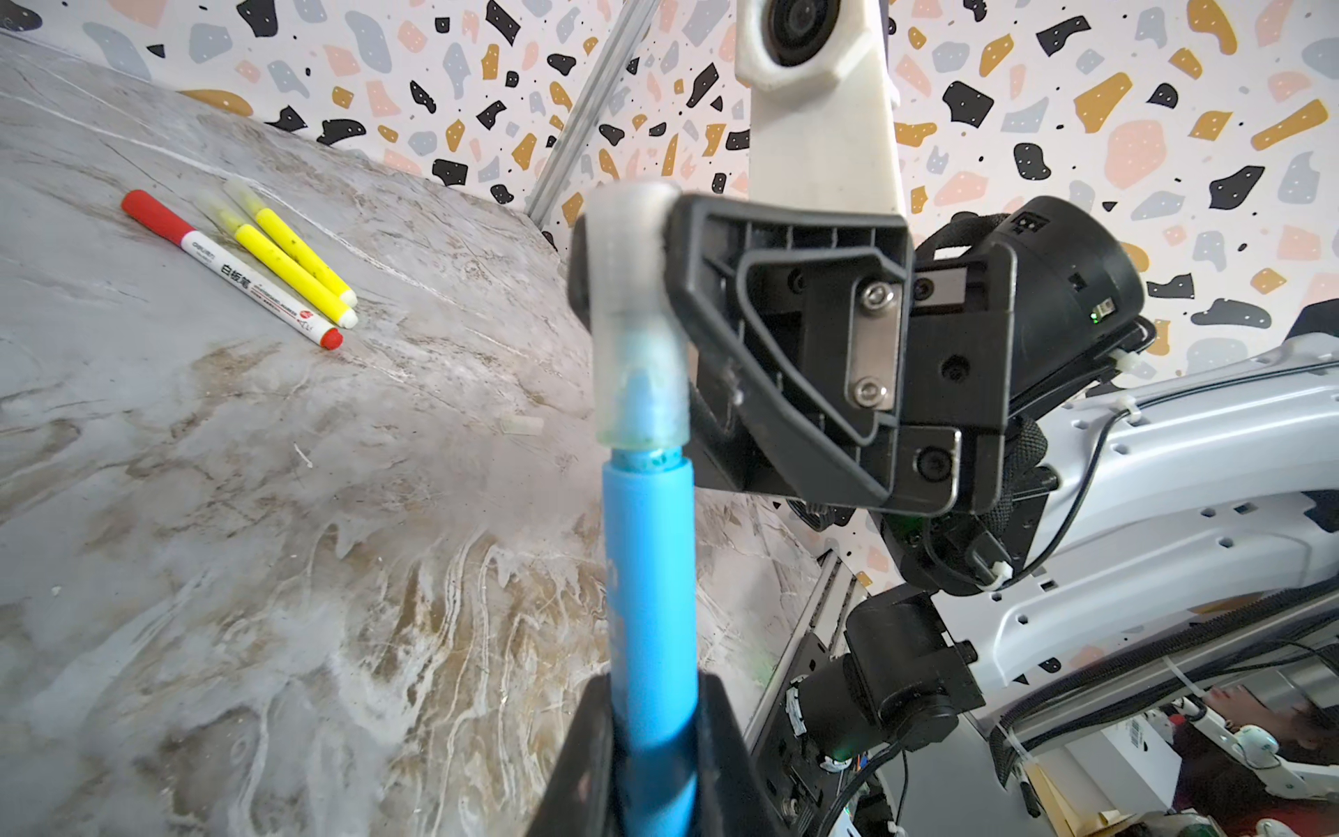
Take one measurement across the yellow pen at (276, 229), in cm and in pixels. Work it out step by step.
Physical size: about 14.2 cm
Endpoints: (227, 180), (353, 305)
Apparent size = sqrt((353 - 227)^2 + (305 - 180)^2) = 177 px
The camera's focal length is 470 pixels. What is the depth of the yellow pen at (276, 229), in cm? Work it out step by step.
Depth = focal length * physical size / apparent size = 470 * 14.2 / 177 = 37.7 cm
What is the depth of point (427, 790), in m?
0.218
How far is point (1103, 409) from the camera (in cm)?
23.9
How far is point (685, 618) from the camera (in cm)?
7.1
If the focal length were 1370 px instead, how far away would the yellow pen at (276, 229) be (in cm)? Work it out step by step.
Depth = focal length * physical size / apparent size = 1370 * 14.2 / 177 = 109.9 cm
